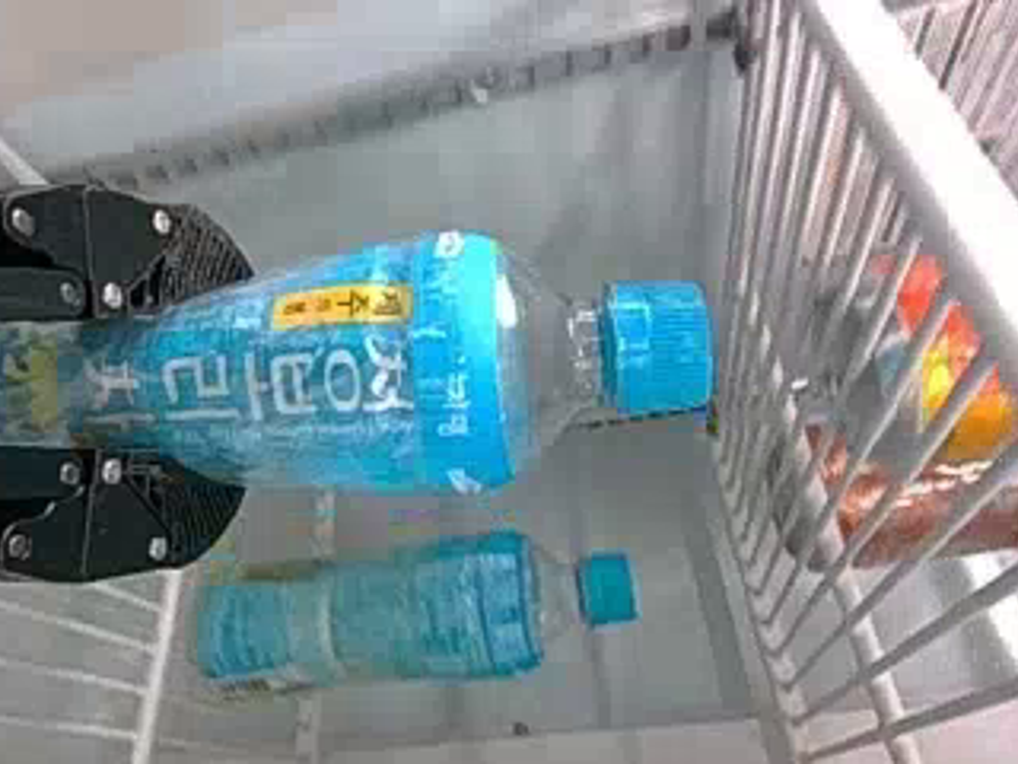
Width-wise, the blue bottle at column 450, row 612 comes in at 5.4 centimetres.
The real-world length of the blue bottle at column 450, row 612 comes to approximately 19.7 centimetres.
